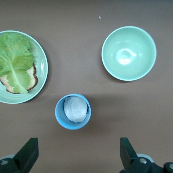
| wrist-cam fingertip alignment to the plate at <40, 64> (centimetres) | left by 12.6, up by 10.7 |
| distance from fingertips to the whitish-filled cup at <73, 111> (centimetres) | 19.9 |
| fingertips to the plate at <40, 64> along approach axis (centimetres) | 24.4 |
